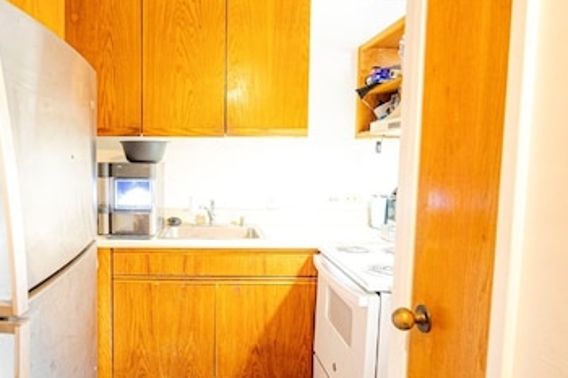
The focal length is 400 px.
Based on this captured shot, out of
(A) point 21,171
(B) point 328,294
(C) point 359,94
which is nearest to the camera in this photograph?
(A) point 21,171

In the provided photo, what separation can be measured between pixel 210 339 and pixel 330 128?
1.46 metres

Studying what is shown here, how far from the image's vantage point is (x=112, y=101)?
2.10 m

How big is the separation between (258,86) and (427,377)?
174 centimetres

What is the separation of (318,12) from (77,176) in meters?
2.09

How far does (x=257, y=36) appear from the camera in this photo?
2.27 metres

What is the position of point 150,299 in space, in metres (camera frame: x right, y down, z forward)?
(-0.71, 0.58, 1.97)

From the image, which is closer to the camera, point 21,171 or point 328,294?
point 21,171

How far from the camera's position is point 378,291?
1501 mm

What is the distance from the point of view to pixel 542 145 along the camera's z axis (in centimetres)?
65

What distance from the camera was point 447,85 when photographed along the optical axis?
0.91 metres

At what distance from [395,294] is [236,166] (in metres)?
1.63

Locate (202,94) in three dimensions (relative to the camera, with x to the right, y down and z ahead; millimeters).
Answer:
(-484, -529, 2217)

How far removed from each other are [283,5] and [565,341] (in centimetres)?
212

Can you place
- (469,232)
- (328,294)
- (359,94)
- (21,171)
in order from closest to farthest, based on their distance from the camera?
(21,171) < (469,232) < (328,294) < (359,94)

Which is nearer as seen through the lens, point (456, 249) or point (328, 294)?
point (456, 249)

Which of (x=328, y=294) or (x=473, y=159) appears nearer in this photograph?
(x=473, y=159)

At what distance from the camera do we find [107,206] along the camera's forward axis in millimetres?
2039

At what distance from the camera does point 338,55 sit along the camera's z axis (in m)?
2.63

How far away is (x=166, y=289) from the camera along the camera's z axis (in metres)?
1.99

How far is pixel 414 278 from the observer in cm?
101

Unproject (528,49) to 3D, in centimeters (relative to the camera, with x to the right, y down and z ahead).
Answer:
(33, -20, 66)

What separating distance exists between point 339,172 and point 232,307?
1107 millimetres
